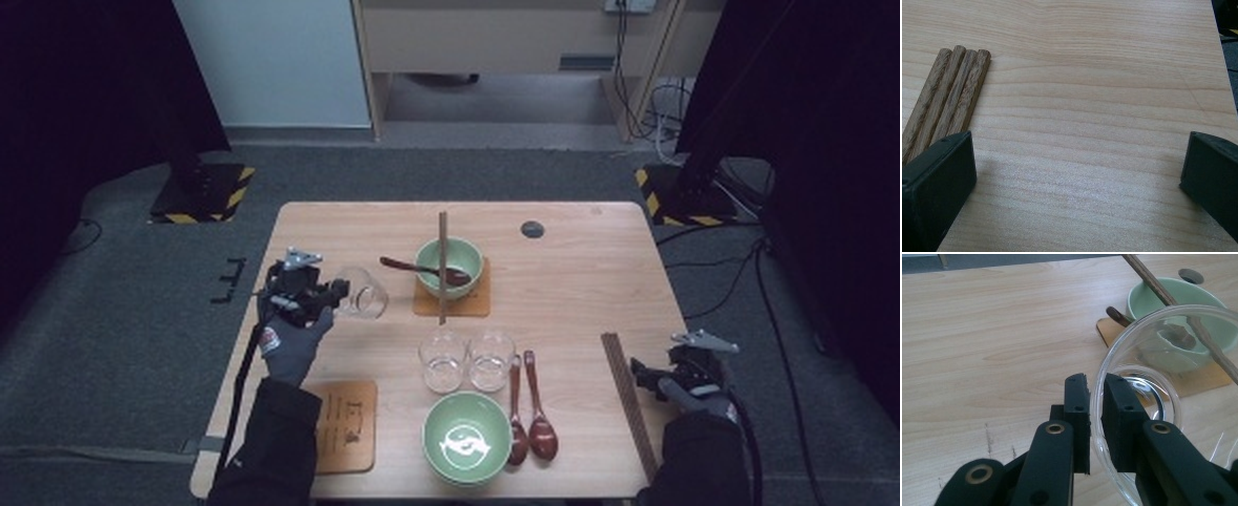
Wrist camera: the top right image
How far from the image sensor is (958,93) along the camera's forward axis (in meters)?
0.110

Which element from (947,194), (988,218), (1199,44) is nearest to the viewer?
(947,194)

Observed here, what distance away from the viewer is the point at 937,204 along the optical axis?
5.8 cm

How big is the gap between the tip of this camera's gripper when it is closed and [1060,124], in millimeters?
11

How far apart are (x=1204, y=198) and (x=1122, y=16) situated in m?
0.120

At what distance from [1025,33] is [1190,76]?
9.9cm

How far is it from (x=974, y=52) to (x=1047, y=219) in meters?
0.095

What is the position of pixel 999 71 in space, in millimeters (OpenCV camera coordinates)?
(-39, -30, 124)

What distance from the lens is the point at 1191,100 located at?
12.0 centimetres

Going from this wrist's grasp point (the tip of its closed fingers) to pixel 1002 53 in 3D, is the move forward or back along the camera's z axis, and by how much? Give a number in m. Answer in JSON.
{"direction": "forward", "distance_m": 0.018}

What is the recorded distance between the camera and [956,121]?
10.3 centimetres

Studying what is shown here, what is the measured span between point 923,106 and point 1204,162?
122mm

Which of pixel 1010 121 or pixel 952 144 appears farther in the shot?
pixel 1010 121

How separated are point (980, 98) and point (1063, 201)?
6.7 cm

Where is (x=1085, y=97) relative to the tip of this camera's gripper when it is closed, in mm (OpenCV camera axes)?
(5, -21, 6)

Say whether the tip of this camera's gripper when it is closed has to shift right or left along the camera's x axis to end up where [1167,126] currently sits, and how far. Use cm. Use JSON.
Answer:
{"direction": "right", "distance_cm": 4.4}

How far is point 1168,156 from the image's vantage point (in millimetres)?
106

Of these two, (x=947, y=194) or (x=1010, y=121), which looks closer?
(x=947, y=194)

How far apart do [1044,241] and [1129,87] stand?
0.278ft

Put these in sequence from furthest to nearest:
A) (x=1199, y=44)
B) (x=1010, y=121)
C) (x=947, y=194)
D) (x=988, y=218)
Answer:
(x=1199, y=44)
(x=1010, y=121)
(x=988, y=218)
(x=947, y=194)

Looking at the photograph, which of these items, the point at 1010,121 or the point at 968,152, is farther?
the point at 1010,121

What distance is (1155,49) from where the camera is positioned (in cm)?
13.6

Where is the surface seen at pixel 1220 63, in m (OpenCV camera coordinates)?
(0.085, -0.035, 0.133)

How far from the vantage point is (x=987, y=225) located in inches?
3.49

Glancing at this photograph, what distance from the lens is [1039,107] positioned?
0.376ft

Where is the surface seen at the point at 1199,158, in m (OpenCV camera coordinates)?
(0.045, 0.011, 0.081)

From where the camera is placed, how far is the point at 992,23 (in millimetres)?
142
